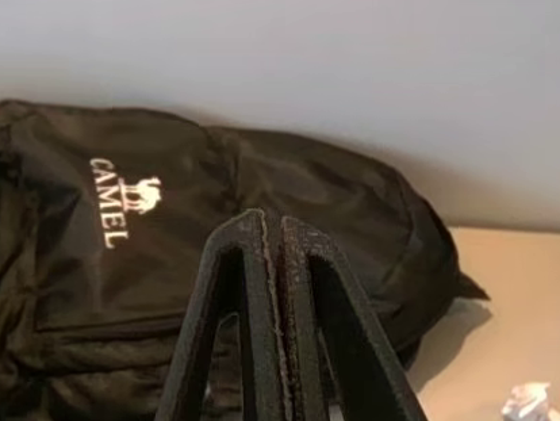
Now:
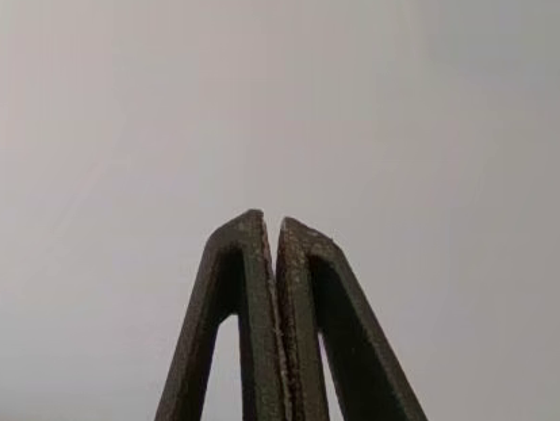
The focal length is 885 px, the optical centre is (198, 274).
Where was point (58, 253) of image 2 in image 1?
out of view
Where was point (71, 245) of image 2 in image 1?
out of view
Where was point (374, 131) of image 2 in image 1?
out of view
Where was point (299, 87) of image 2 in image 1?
out of view
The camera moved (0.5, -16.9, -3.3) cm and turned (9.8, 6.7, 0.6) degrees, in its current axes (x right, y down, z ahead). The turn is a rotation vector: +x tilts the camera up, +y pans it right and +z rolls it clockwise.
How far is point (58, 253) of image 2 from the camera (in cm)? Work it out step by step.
In image 1: out of view, so can't triangulate
Estimated depth ~ 67.7 cm
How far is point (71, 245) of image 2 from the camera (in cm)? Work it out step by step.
In image 1: out of view, so can't triangulate
Estimated depth ~ 67.1 cm
